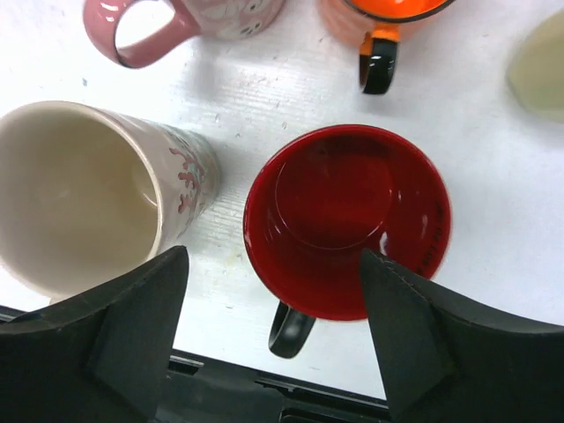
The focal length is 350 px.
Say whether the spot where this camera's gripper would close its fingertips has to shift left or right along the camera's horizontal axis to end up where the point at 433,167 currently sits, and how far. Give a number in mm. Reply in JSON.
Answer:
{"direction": "right", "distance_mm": 74}

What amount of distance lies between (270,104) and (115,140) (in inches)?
4.59

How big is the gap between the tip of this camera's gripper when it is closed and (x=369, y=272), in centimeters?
4.1

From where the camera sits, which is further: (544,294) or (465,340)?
(544,294)

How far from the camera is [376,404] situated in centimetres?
32.2

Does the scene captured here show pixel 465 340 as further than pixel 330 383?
No

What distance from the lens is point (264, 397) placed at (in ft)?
1.083

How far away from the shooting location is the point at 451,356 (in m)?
0.071

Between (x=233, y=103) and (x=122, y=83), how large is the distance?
0.090 meters

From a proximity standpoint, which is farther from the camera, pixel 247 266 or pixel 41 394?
pixel 247 266

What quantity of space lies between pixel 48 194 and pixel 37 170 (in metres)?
0.016

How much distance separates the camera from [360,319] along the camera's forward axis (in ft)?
0.594

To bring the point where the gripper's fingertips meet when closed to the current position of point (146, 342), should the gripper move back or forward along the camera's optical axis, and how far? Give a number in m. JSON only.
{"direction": "back", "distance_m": 0.048}

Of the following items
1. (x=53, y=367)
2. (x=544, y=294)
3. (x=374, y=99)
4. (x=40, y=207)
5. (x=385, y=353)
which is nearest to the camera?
(x=53, y=367)

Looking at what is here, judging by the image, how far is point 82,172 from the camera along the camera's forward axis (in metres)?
0.214

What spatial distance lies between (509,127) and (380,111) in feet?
0.323

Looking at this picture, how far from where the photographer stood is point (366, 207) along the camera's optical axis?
10.76 inches

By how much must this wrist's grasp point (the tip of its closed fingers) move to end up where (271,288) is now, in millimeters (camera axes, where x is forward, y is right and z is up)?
(33, -1, -22)

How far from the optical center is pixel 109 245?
21.2 centimetres

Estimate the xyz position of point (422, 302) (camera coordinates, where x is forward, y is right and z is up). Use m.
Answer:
(0.086, 0.035, -0.023)

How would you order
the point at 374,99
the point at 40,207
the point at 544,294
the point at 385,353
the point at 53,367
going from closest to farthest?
the point at 53,367, the point at 385,353, the point at 40,207, the point at 374,99, the point at 544,294

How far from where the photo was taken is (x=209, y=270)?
0.305 metres

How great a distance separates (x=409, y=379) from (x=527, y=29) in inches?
10.68

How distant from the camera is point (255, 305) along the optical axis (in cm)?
30.8

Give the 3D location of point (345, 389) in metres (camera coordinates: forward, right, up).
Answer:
(0.320, 0.060, -0.167)

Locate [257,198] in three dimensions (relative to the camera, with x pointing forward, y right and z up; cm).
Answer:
(17.9, -1.2, 0.6)

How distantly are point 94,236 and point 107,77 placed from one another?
139mm
